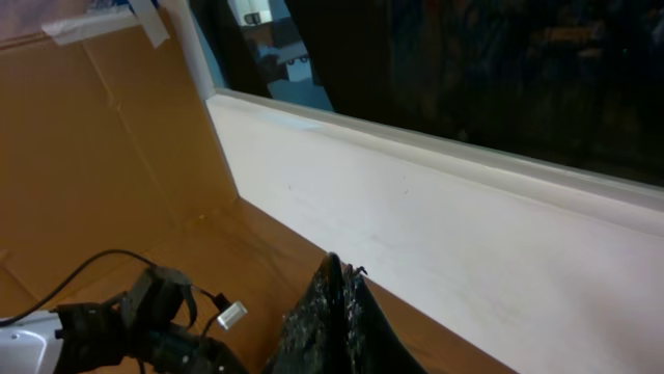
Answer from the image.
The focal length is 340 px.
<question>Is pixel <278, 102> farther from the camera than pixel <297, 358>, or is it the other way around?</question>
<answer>pixel <278, 102></answer>
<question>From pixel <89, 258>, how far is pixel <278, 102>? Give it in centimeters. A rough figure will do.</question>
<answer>approx. 69 cm</answer>
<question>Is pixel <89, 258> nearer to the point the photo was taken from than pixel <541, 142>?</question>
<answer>no</answer>
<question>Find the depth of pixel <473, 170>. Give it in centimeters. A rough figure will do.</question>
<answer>approx. 46 cm</answer>
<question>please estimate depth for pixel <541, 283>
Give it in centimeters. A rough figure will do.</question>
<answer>approx. 46 cm</answer>
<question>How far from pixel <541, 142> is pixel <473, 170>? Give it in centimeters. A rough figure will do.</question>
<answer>approx. 9 cm</answer>
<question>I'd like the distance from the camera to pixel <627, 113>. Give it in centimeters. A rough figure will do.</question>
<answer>approx. 37 cm</answer>
